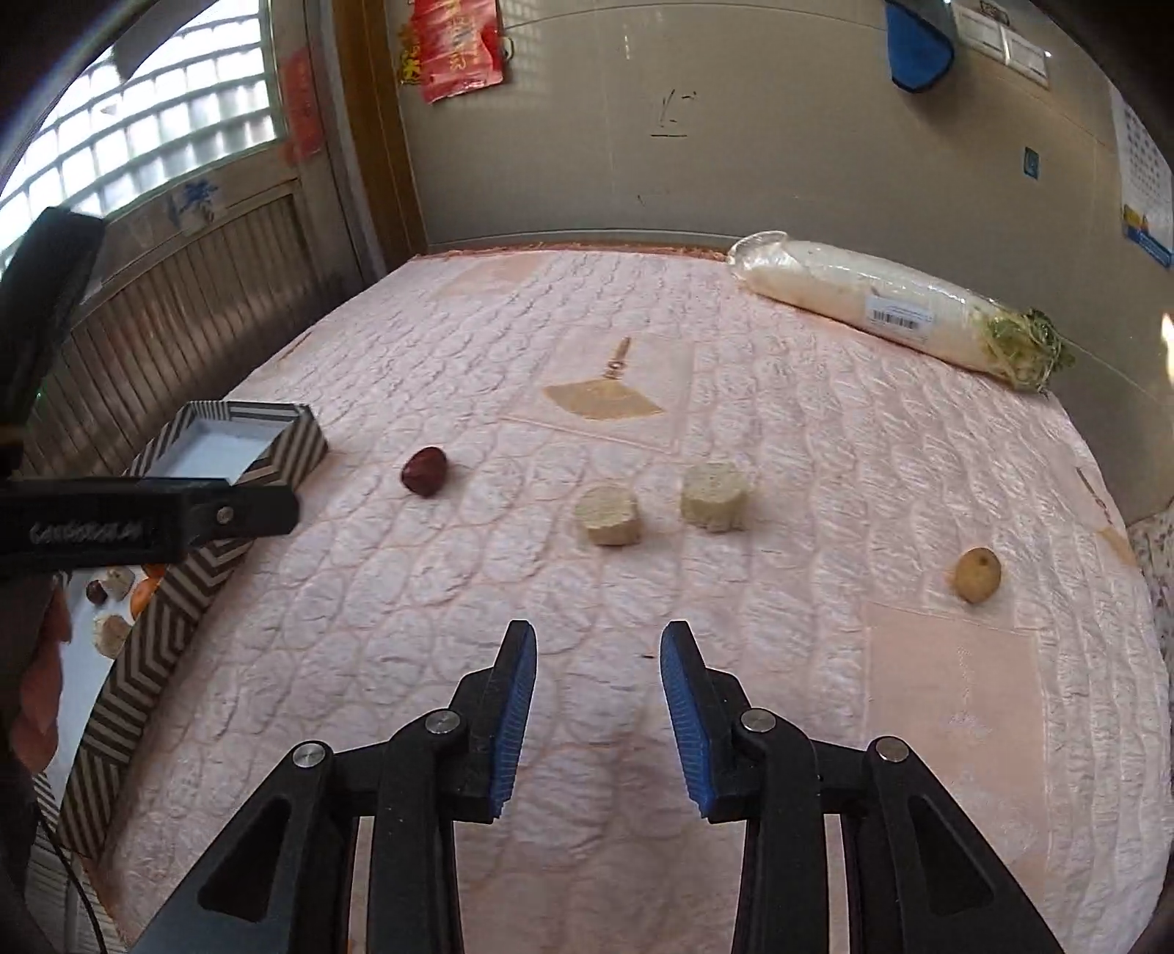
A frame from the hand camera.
Q1. If this image were projected onto a thin translucent screen, which side of the small brown round fruit at (425, 472) would the pale round chunk at (605, 511) seem to be on, right or left, to someone standing behind the screen?
A1. Left

Q2. If a person has spotted the small brown round fruit at (425, 472), is looking leftward in the picture the right advice for finding the pale round chunk at (605, 511)?
A2. No

